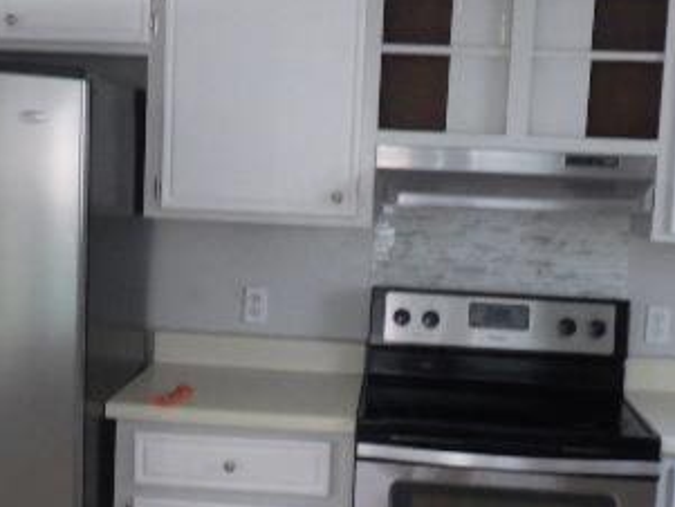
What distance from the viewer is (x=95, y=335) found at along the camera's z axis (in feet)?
8.95

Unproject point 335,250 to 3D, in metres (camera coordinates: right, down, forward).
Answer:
(-0.01, -0.01, 3.41)

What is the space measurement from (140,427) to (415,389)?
31.3 inches

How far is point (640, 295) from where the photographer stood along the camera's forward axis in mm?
3362

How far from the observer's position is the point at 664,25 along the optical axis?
313 cm

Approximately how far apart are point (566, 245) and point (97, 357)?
139cm

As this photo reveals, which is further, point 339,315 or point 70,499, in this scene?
point 339,315

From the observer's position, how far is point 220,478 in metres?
2.86

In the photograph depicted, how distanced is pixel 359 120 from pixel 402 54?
9.0 inches

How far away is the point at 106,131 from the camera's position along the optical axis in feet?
9.15

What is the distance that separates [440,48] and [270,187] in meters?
0.58

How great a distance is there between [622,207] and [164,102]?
123 centimetres

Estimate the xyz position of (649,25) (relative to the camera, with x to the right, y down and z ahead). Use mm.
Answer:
(821, -599, 3156)

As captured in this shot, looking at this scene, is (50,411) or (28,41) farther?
(28,41)

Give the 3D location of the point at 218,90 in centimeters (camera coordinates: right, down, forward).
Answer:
(-32, -43, 310)

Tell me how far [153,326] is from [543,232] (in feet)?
3.85

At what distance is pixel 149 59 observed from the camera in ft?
10.3

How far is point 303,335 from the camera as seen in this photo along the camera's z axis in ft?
11.2

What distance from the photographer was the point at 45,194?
102 inches

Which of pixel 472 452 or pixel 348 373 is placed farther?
pixel 348 373

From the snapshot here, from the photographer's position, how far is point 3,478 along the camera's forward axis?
265 cm
